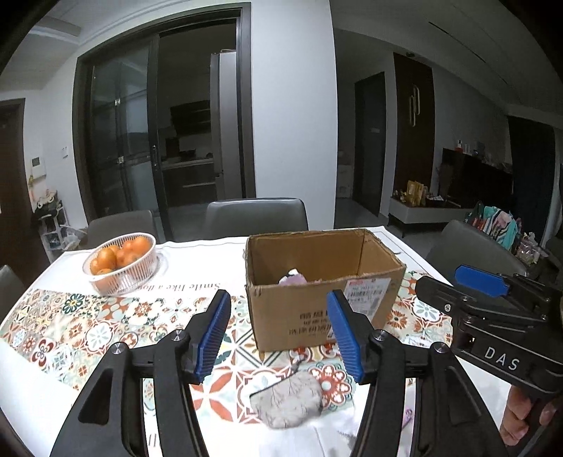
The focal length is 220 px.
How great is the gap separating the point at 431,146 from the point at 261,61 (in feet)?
7.797

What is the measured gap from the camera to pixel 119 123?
1183 mm

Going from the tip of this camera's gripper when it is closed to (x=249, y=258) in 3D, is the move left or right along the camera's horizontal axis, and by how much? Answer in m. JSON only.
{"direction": "left", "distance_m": 0.047}

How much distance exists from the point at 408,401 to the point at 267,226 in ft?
2.150

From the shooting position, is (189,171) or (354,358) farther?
(189,171)

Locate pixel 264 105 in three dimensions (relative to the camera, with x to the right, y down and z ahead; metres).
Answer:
(-0.095, -0.871, 1.222)

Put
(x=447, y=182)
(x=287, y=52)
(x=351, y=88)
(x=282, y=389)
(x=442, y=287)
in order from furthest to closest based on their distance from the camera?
(x=351, y=88), (x=447, y=182), (x=287, y=52), (x=282, y=389), (x=442, y=287)

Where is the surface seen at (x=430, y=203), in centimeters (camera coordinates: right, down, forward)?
(183.8, -43.6, 214.3)

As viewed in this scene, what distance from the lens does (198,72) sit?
246.8 centimetres

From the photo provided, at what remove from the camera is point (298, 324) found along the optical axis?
0.297m

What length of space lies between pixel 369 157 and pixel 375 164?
21.0 centimetres

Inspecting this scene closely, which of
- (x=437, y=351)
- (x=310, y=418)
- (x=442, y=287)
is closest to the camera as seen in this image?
(x=437, y=351)

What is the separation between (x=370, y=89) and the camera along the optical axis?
2409 millimetres

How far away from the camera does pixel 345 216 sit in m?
2.928

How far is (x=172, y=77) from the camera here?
2.419 meters

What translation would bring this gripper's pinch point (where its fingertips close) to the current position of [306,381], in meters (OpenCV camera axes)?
(0.039, 0.169, 0.128)

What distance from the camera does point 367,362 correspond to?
6.9cm

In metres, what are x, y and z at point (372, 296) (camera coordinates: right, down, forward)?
(0.137, 0.084, 0.290)

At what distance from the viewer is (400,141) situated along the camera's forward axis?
6.908 feet

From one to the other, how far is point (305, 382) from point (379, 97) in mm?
3209

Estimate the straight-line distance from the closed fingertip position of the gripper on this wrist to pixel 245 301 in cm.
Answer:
34.0

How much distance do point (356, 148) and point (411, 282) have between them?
3.396m

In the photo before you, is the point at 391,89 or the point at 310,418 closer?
the point at 310,418

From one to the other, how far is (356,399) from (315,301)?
0.169 meters

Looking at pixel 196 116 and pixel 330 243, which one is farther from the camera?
pixel 196 116

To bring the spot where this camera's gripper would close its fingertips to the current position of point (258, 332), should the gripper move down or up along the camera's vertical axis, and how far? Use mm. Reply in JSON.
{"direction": "down", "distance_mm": 101}

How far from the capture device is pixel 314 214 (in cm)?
160.7
